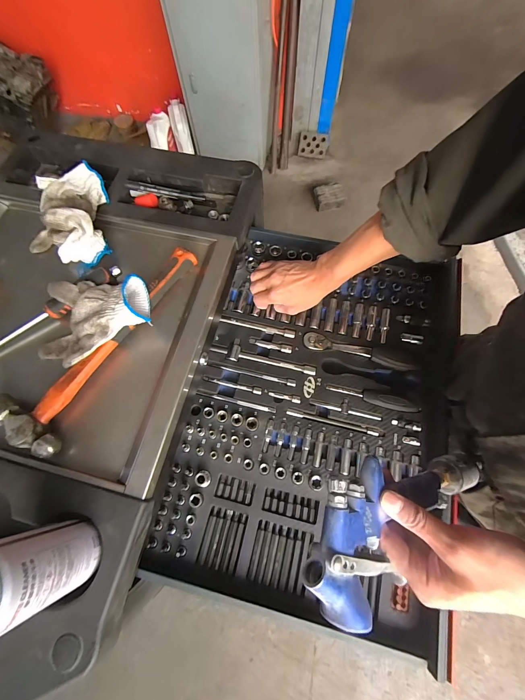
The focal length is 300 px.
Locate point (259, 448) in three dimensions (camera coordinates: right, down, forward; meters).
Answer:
(-0.005, 0.150, 0.452)

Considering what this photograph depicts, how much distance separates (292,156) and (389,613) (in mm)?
2064

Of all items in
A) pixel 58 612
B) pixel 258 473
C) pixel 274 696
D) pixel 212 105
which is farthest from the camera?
pixel 212 105

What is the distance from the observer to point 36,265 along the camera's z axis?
1.545 ft

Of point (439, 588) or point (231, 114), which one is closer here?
point (439, 588)

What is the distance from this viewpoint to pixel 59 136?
550 millimetres

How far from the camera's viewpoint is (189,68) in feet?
4.63

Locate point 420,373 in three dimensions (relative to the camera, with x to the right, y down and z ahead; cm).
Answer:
(25.8, 3.9, 48.6)

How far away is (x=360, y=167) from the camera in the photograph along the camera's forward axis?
1730mm

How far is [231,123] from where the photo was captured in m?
1.66

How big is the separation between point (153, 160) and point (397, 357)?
1.745ft

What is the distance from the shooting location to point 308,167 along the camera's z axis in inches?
70.55

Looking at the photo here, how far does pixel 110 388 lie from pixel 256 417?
213mm

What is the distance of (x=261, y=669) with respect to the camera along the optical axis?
115.8cm

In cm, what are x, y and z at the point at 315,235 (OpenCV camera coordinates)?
(30.8, -67.1, 173.9)

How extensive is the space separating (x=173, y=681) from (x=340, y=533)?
1492mm

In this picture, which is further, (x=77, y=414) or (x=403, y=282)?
(x=403, y=282)

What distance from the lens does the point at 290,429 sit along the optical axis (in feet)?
1.51

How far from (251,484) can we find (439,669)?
292 mm

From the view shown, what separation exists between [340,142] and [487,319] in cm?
130.8

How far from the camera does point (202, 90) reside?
4.903 feet

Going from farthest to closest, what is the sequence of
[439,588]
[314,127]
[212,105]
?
[314,127] > [212,105] > [439,588]
